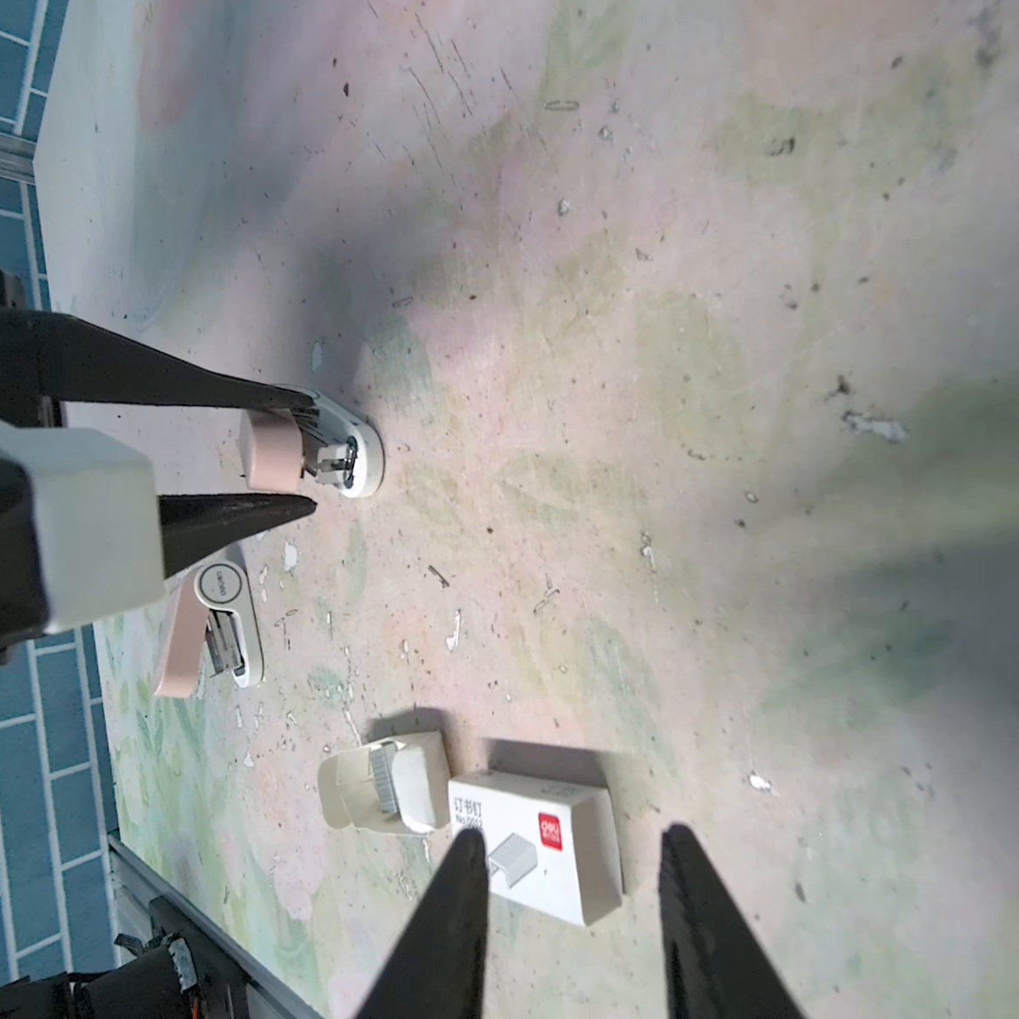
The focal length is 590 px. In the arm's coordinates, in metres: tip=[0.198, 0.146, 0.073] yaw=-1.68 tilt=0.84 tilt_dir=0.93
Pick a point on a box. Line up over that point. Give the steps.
Box: at (379, 782)
Spot straight below the gripper: (738, 734)
Gap right in the image ≈ -0.146 m
Gap up in the image ≈ -0.057 m
Image right, in the arm's axes = (cos(yaw), sin(yaw)) = (cos(-1.68), sin(-1.68)) = (-0.109, -0.994)
Image up, in the arm's axes = (-sin(yaw), cos(yaw)) = (0.994, -0.109)
Move = gap right × image right + gap up × image up = -0.146 × (-0.109, -0.994) + (-0.057) × (0.994, -0.109) = (-0.041, 0.151) m
New position = tip + move = (0.198, 0.146) + (-0.041, 0.151) = (0.157, 0.297) m
Distance to move = √((-0.041)² + 0.151²) = 0.156 m
Lined up before moving (within 0.02 m)? 0.156 ≥ 0.02, so no
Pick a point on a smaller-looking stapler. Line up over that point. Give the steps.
Smaller-looking stapler: at (211, 629)
Spot straight below the gripper: (738, 734)
Gap right in the image ≈ -0.293 m
Gap up in the image ≈ -0.022 m (measured in the arm's xy plane; from this camera angle, the point appears above the landing spot)
Image right, in the arm's axes = (cos(yaw), sin(yaw)) = (cos(-1.68), sin(-1.68)) = (-0.109, -0.994)
Image up, in the arm's axes = (-sin(yaw), cos(yaw)) = (0.994, -0.109)
Move = gap right × image right + gap up × image up = -0.293 × (-0.109, -0.994) + (-0.022) × (0.994, -0.109) = (0.010, 0.294) m
New position = tip + move = (0.198, 0.146) + (0.010, 0.294) = (0.208, 0.440) m
Distance to move = √(0.010² + 0.294²) = 0.294 m
Lined up before moving (within 0.02 m)? 0.294 ≥ 0.02, so no
